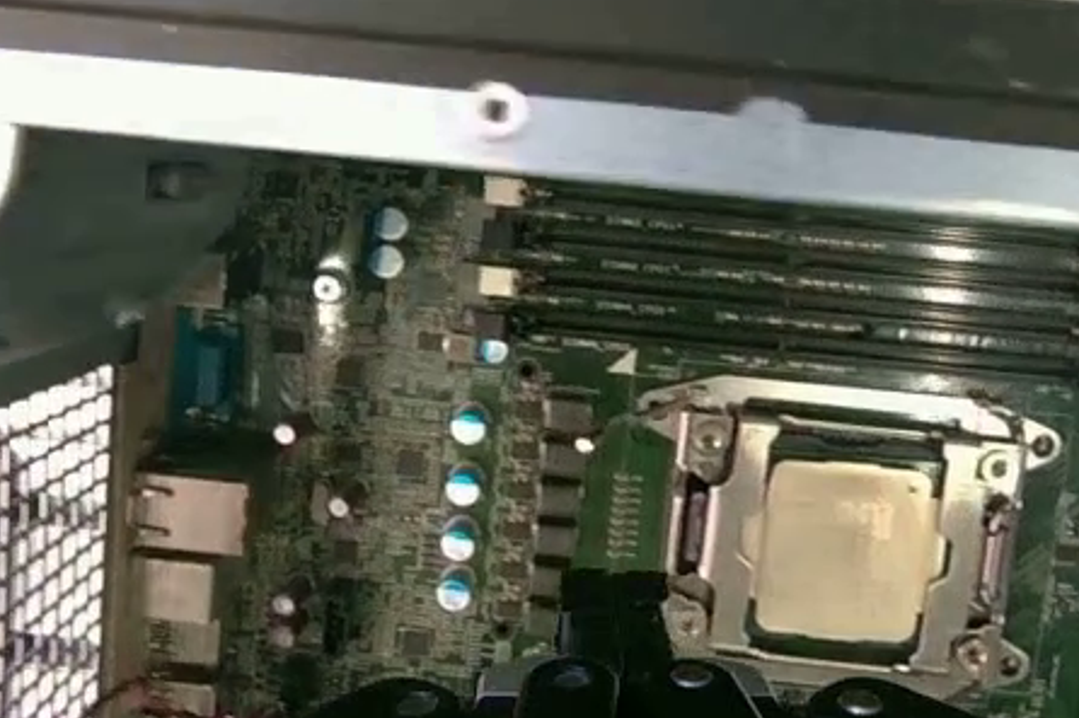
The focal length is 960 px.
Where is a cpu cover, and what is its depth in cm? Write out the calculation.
Position in the image: (968, 530)
Endpoints: (669, 523), (1009, 550)
Size in the image = √((1009 - 669)² + (550 - 523)²) = 341 px
Physical size ≈ 8.1 cm
Depth = focal length × physical size / size in the image = 960 × 8.1 / 341 = 22.8 cm
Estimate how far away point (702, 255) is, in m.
0.229
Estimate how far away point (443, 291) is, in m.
0.232
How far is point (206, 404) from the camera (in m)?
0.229
